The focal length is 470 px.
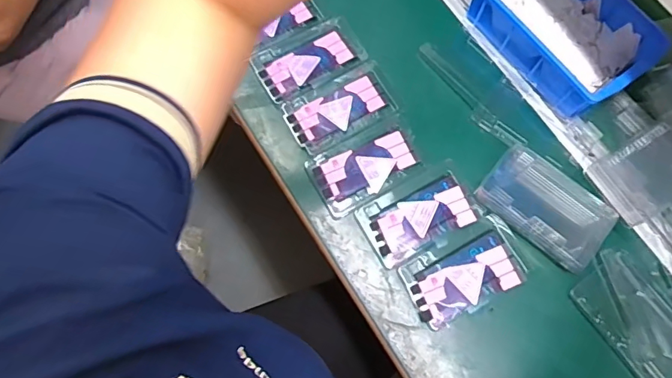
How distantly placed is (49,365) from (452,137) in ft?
1.540

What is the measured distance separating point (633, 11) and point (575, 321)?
1.185 ft

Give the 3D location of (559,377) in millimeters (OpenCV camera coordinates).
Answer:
(237, 200, 501)

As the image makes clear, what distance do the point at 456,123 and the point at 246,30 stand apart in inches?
12.81

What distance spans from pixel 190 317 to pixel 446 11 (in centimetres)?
51.7

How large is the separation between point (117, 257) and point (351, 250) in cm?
33.1

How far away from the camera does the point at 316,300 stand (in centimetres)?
67.9

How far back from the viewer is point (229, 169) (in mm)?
1098

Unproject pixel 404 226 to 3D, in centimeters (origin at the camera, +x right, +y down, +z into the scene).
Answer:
(7.4, 4.1, 50.9)

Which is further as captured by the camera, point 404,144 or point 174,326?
point 404,144

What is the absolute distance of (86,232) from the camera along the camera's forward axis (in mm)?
198

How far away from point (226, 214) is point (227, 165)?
135 millimetres

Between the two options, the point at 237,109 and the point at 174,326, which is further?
the point at 237,109

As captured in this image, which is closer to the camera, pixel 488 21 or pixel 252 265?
pixel 488 21

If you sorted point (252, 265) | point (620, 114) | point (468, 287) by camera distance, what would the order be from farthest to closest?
point (252, 265), point (620, 114), point (468, 287)

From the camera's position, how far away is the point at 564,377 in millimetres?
500

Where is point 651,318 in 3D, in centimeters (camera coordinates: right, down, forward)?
(32.5, 13.3, 48.2)

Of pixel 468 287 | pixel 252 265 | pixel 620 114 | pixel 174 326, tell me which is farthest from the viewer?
pixel 252 265

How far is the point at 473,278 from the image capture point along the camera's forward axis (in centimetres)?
49.2

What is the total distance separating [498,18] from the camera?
0.551 metres

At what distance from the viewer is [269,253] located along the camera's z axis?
1.202m

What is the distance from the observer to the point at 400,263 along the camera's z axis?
501 millimetres

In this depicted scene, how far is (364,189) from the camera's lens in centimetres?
52.0
